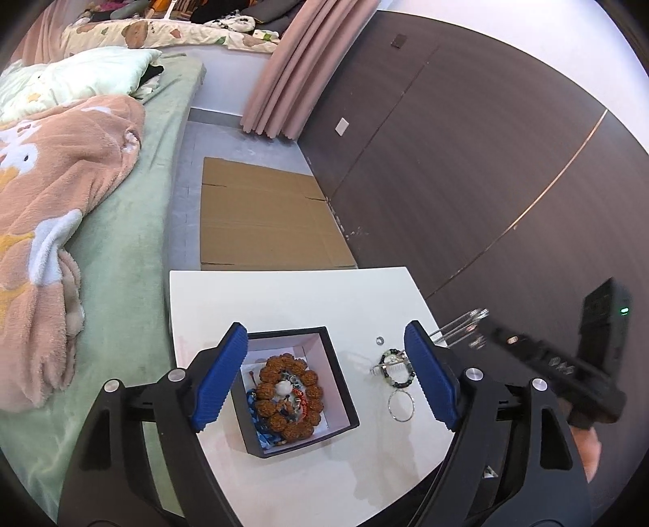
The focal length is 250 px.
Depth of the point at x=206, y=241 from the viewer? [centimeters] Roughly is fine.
Approx. 86 centimeters.
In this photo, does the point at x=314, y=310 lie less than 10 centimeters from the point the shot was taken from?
Nope.
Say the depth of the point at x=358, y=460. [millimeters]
Approx. 228 millimeters.
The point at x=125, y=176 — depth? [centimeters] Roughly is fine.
Approx. 30 centimeters.
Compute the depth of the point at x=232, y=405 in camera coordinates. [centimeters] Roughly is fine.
Approx. 21 centimeters.
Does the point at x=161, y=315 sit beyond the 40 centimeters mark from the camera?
Nope.
